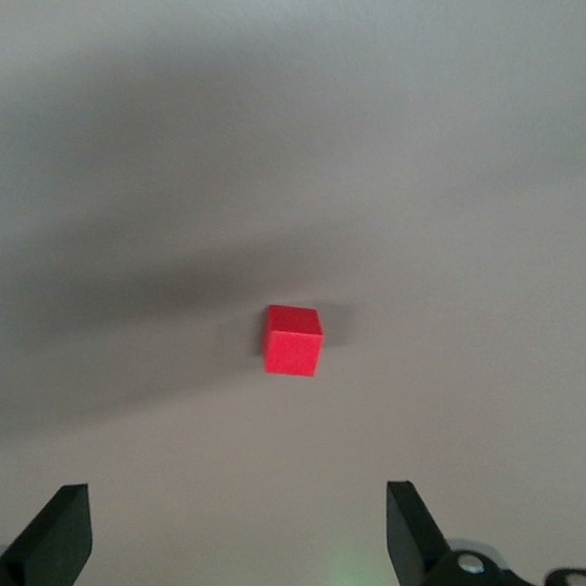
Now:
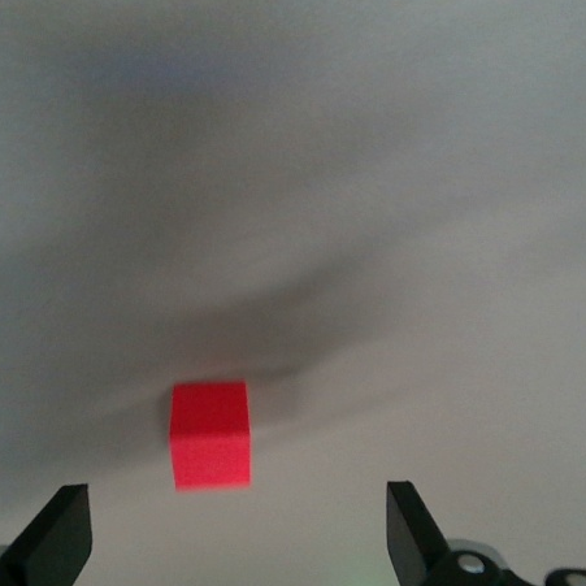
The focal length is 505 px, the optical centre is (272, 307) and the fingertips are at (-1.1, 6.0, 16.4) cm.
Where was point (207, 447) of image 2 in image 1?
[292, 340]
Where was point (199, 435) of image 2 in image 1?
[288, 331]
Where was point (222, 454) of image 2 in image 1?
[301, 347]
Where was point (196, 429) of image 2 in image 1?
[286, 327]
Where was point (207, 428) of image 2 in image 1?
[293, 327]
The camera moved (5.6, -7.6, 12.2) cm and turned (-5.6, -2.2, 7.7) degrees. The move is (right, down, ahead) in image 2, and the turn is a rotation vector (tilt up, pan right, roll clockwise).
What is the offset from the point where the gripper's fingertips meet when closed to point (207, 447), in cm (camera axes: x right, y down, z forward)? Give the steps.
In image 1: (292, 340)
Lens distortion: small
With the camera's turn undone = (292, 340) rotated by (5.6, 2.2, -7.7) degrees = (312, 286)
Parallax in y = 286 - 447 = -161 px
Pixels from centre = 286 - 307 = -21 px
Depth = (focal length * move down - pixels from centre * move ahead) / parallax = (505 * (-7.6) - (-21) * 12.2) / (-161) = (-3838 - (-256.2)) / (-161) = -3581.8 / (-161) = 22.2 cm
Right of the camera = (x - centre x) * depth / focal length = (207 - 272) * 22.2 / 505 = -2.9 cm
Down from the camera = (y - centre y) * depth / focal length = (447 - 307) * 22.2 / 505 = 6.2 cm
Offset = (right, down, depth) - fingertips = (-2.9, 6.2, 22.2) - (-1.1, 6.0, 16.4) = (-1.8, 0.2, 5.8) cm
Between the fingers? no
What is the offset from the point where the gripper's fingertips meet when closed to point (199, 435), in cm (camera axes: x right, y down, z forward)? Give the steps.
In image 1: (288, 331)
Lens distortion: small
With the camera's turn undone = (288, 331) rotated by (5.6, 2.2, -7.7) degrees = (307, 278)
Parallax in y = 278 - 435 = -157 px
Pixels from centre = 278 - 307 = -29 px
Depth = (focal length * move down - pixels from centre * move ahead) / parallax = (505 * (-7.6) - (-29) * 12.2) / (-157) = (-3838 - (-353.8)) / (-157) = -3484.2 / (-157) = 22.2 cm
Right of the camera = (x - centre x) * depth / focal length = (199 - 272) * 22.2 / 505 = -3.2 cm
Down from the camera = (y - centre y) * depth / focal length = (435 - 307) * 22.2 / 505 = 5.6 cm
Offset = (right, down, depth) - fingertips = (-3.2, 5.6, 22.2) - (-1.1, 6.0, 16.4) = (-2.1, -0.4, 5.8) cm
Between the fingers? no
